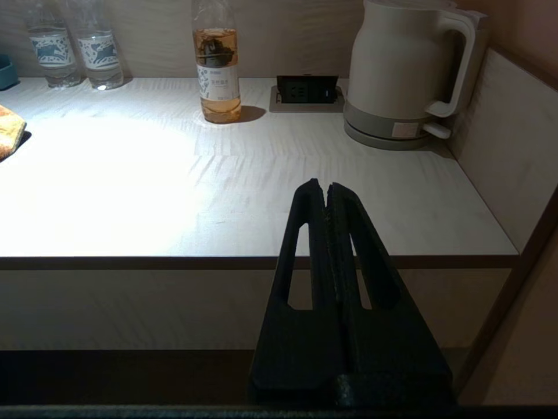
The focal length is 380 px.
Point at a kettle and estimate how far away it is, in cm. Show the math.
Location: (396, 106)
Edges: (351, 59), (472, 88)
Apparent span = √((472 − 351)² + (88 − 59)²) = 124 px
Real span ≈ 16.9 cm
Depth = focal length × real span ÷ apparent span = 380 × 16.9 ÷ 124 = 51.8 cm
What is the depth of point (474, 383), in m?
0.534
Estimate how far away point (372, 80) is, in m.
0.513
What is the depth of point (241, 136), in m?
0.581
